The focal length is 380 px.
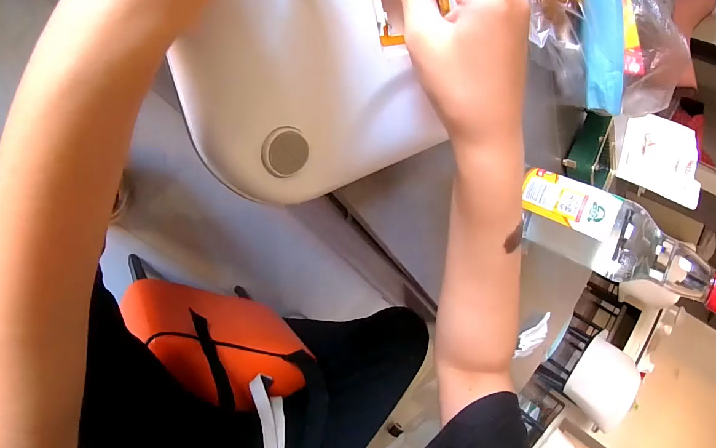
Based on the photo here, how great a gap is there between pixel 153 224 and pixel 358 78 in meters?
0.539

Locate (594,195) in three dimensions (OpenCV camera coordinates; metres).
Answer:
(0.197, -0.025, 0.266)

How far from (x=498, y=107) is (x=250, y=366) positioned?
413mm

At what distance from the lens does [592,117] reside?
1.457 feet

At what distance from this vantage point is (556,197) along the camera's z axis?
11.29 inches

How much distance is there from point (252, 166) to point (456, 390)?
0.741 ft

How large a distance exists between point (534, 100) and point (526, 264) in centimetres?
20.3

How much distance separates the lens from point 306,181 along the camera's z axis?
7.19 inches

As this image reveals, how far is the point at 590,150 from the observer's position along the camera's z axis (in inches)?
16.61

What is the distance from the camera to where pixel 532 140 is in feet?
1.274

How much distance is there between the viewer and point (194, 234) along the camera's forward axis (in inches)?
25.26

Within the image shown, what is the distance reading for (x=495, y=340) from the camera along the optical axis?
0.250 m

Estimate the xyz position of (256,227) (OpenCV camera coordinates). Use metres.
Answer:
(-0.209, 0.007, 0.759)

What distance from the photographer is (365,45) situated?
0.180 metres

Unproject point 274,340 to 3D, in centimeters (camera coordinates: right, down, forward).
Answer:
(-11.4, 16.3, 50.0)

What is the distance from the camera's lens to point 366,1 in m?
0.172

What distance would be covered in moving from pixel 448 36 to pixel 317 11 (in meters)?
0.062
